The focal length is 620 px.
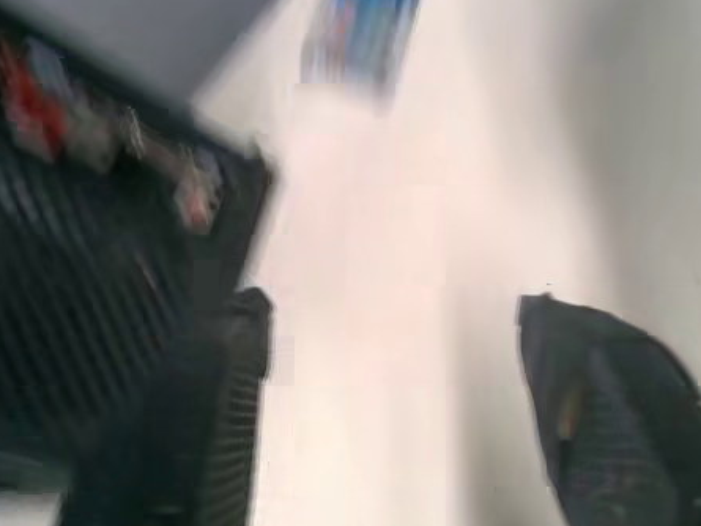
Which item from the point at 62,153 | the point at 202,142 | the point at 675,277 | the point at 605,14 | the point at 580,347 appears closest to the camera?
the point at 580,347

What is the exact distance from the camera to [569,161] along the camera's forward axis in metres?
0.17

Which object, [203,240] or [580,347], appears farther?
[203,240]

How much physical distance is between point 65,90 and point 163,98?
48 mm

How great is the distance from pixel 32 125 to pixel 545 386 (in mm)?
256

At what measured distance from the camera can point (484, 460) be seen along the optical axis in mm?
145

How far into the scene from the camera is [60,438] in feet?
0.79

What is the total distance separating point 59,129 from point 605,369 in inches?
10.55

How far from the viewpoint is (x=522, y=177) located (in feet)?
0.59

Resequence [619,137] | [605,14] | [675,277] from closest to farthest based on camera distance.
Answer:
[675,277] < [619,137] < [605,14]

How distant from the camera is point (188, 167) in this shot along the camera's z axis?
31.5 centimetres

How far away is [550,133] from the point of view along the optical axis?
18.0 cm

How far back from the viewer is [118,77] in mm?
302

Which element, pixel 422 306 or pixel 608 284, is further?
pixel 422 306

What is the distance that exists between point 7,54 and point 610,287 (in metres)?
0.27

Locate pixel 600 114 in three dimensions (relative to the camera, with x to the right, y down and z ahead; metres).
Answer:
(0.068, -0.040, 0.167)

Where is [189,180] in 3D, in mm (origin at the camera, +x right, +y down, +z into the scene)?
(-81, -42, 312)

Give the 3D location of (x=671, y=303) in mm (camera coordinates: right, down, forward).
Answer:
(66, 8, 127)

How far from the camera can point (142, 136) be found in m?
0.30

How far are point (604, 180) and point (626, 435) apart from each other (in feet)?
0.34

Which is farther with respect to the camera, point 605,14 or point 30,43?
point 30,43

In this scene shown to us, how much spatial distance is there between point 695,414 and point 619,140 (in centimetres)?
10.9

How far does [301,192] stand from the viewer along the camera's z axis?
0.31 m
